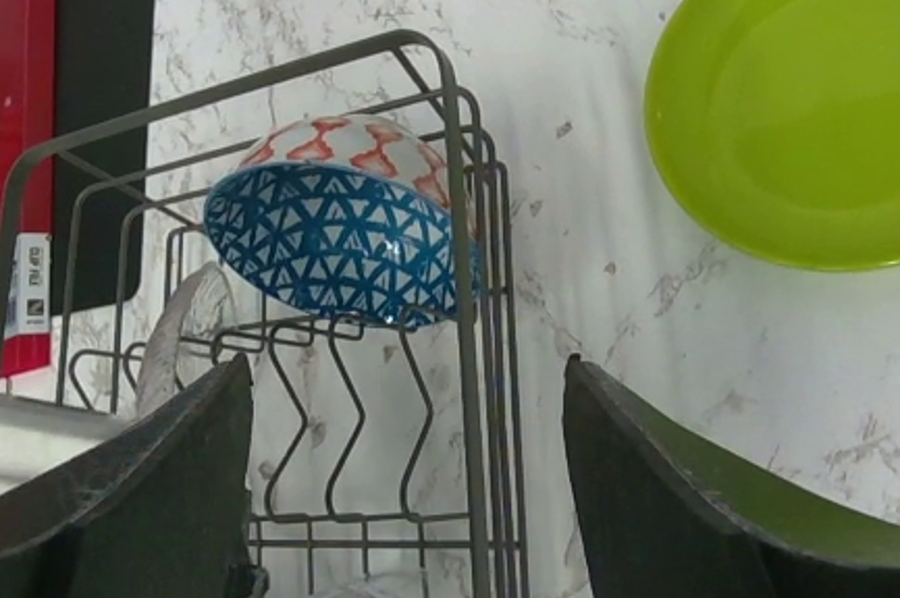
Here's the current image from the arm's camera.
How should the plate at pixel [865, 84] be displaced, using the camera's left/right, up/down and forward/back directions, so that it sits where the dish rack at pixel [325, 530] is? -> left 22.4 cm, then down 20.5 cm, then forward 8.6 cm
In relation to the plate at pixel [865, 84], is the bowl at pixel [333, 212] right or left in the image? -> left
